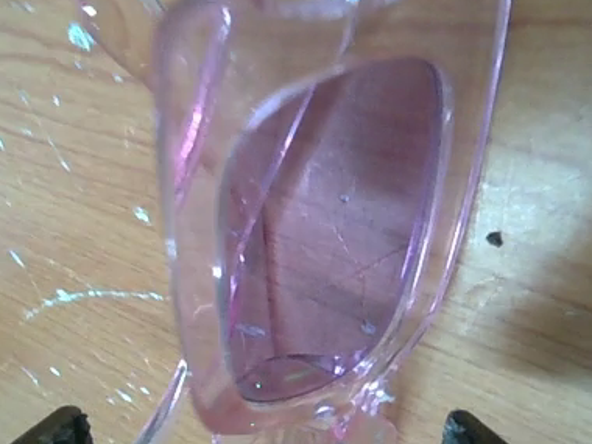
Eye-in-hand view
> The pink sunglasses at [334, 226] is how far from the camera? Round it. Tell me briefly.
Estimated at 4 inches.
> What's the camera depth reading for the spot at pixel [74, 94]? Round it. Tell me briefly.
Roughly 5 inches from the viewpoint.
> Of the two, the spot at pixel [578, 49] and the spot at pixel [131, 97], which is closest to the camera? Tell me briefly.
It looks like the spot at pixel [578, 49] is nearer.
